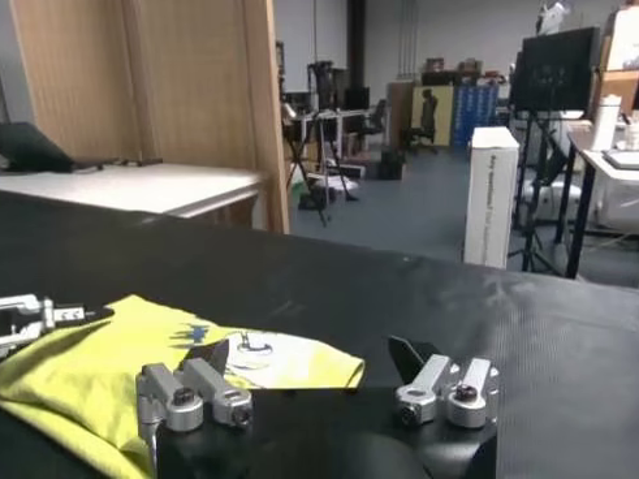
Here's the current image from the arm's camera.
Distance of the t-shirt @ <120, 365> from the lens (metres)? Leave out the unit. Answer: 0.350
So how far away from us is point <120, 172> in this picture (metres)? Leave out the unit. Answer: 1.504
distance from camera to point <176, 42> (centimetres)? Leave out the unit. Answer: 170.0
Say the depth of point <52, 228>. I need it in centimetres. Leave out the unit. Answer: 84.3
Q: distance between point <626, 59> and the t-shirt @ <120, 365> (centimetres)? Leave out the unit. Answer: 794.7
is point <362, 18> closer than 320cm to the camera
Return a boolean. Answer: False
